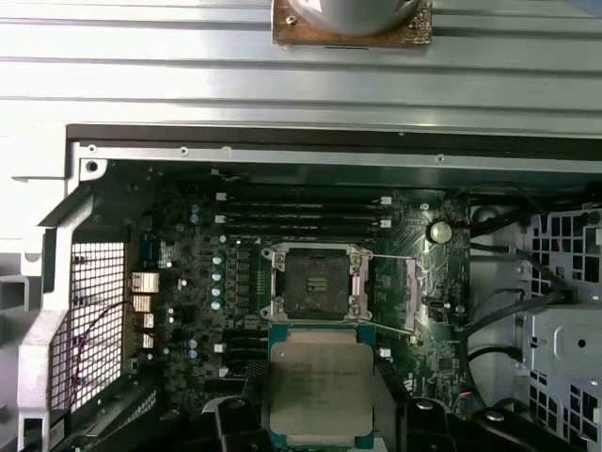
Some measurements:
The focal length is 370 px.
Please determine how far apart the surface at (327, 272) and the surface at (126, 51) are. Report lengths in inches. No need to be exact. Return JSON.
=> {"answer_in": 12}
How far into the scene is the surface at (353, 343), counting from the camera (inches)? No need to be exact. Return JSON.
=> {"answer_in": 6}
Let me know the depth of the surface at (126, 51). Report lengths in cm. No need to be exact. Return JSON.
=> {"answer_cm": 37}
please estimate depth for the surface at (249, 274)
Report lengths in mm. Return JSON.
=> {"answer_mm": 345}
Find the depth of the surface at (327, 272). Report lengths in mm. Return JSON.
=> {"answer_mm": 344}
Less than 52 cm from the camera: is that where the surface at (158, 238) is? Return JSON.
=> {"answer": true}
